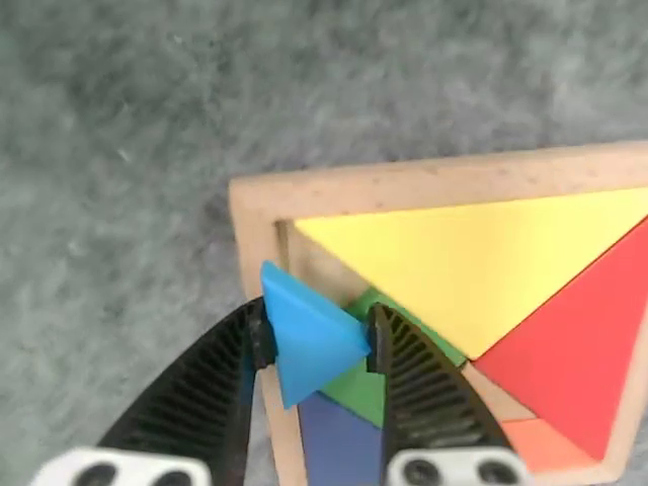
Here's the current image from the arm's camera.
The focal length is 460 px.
Input: whether the smooth blue triangle located at (305, 339) is farther from the viewer than the big red triangle located at (567, 354)
A: Yes
B: No
Output: B
Input: whether the big yellow triangle located at (476, 263) is farther from the viewer than the spot at (124, 463)
A: No
B: Yes
Output: B
Input: whether the spot at (159, 81) is farther from the viewer than the spot at (24, 333)
A: No
B: Yes
Output: A
Input: whether the spot at (611, 350) is farther from the viewer than the spot at (330, 38)
A: No
B: Yes
Output: B
Input: Depth of the square wooden tray located at (405, 182) from the viewer?
A: 10.6 in
B: 16.5 in
C: 6.8 in
D: 4.3 in
Output: D
Input: If I drew a straight line from the square wooden tray located at (405, 182) to the big red triangle located at (567, 354), how long would it be?
A: 9.8 in
B: 6.6 in
C: 4.4 in
D: 3.0 in
Output: D
Input: Could you estimate how far the spot at (417, 89) is from the camera?
A: 2.8 in
B: 4.3 in
Output: B
Input: The smooth blue triangle located at (305, 339) from the big yellow triangle located at (476, 263), distance?
A: 3.1 in
B: 1.9 in
Output: B
